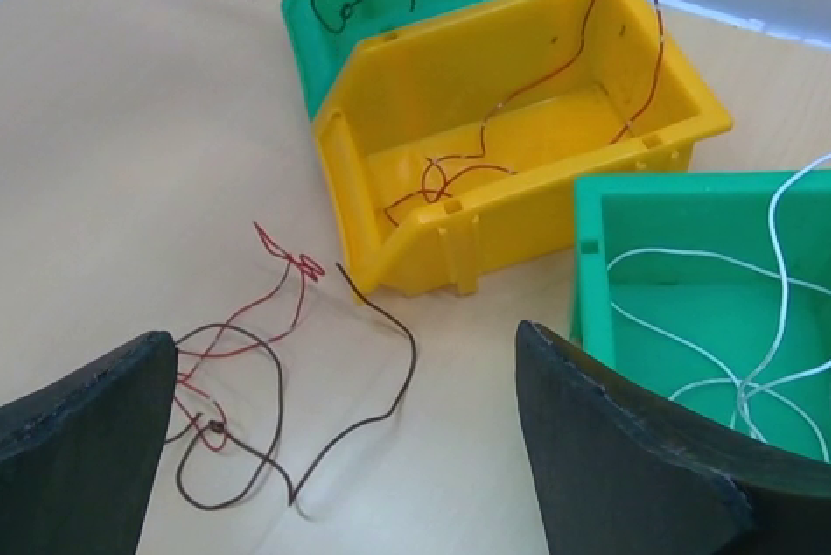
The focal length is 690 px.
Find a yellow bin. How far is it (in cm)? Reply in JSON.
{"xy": [417, 91], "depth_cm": 37.9}
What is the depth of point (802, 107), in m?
0.38
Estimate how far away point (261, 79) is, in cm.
47.8
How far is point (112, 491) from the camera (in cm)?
11.2
